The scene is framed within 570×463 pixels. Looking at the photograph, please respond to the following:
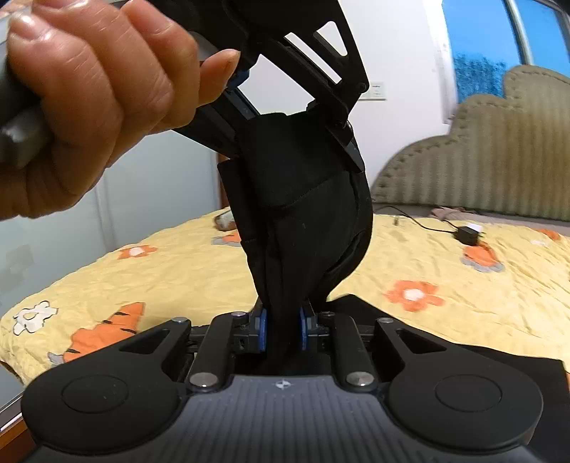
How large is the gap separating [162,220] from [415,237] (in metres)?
0.965

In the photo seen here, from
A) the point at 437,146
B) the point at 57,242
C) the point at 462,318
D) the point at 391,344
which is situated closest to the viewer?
the point at 391,344

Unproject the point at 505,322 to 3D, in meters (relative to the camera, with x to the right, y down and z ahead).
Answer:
(0.312, 0.114, 0.263)

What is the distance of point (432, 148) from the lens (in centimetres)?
98.0

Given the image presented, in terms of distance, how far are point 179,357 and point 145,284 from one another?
0.422m

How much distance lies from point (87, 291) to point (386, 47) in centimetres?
142.4

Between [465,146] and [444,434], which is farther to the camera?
[465,146]

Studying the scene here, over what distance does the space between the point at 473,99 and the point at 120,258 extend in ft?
4.706

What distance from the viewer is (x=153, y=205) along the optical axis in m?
1.004

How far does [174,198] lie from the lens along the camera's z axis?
110.7 centimetres

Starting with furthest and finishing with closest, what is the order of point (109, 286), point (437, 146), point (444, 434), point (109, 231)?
point (437, 146), point (109, 231), point (109, 286), point (444, 434)

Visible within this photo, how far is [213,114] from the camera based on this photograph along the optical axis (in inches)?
5.58

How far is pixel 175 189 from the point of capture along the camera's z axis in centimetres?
110.6

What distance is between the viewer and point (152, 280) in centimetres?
44.5

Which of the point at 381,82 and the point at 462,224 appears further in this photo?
the point at 381,82

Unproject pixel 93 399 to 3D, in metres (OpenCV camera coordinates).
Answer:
(-0.043, 0.036, 0.040)

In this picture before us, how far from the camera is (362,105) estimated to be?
1.073m

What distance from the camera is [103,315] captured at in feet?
1.062

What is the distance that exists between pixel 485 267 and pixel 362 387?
0.531 m

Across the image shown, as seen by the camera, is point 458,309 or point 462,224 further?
point 462,224

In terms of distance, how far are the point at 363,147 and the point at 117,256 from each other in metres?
1.072

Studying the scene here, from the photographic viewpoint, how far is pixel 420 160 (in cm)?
101.3

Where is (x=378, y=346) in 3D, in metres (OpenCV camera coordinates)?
(0.032, 0.036, 0.081)
